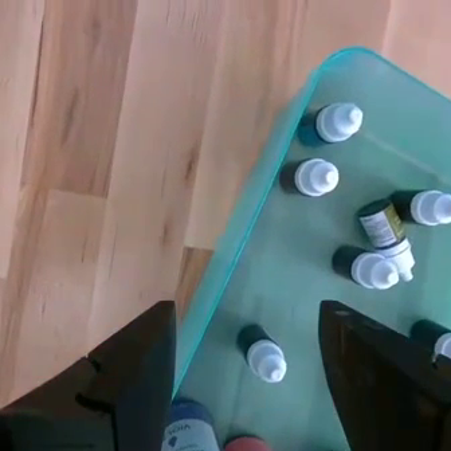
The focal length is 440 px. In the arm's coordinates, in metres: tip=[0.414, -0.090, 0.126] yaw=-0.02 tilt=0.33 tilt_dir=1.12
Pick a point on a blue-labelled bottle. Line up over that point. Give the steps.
Blue-labelled bottle: at (184, 450)
Spot straight below the gripper: (196, 262)
Gap right in the picture ≈ -0.010 m
Gap up in the picture ≈ -0.084 m
Picture right, in the arm's axes = (cos(yaw), sin(yaw)) = (cos(-0.02), sin(-0.02)) = (1.000, -0.020)
Picture up, in the arm's axes = (-sin(yaw), cos(yaw)) = (0.020, 1.000)
Move = gap right · picture right + gap up · picture up = -0.010 · (1.000, -0.020) + (-0.084) · (0.020, 1.000) = (-0.012, -0.084) m
Target = tip + move = (0.414, -0.090) + (-0.012, -0.084) = (0.402, -0.174) m
Length of the move = √((-0.012)² + (-0.084)²) = 0.085 m
Lined up to begin with (within 0.02 m)? 0.085 ≥ 0.02, so no
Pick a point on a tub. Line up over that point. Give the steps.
Tub: at (244, 269)
Spot straight below the gripper: (196, 262)
Gap right in the picture ≈ 0.027 m
Gap up in the picture ≈ -0.003 m
Picture right, in the arm's axes = (cos(yaw), sin(yaw)) = (cos(-0.02), sin(-0.02)) = (1.000, -0.020)
Picture up, in the arm's axes = (-sin(yaw), cos(yaw)) = (0.020, 1.000)
Move = gap right · picture right + gap up · picture up = 0.027 · (1.000, -0.020) + (-0.003) · (0.020, 1.000) = (0.027, -0.004) m
Target = tip + move = (0.414, -0.090) + (0.027, -0.004) = (0.441, -0.094) m
Length of the move = √(0.027² + (-0.004)²) = 0.027 m
Lined up to begin with (within 0.02 m)? 0.027 ≥ 0.02, so no
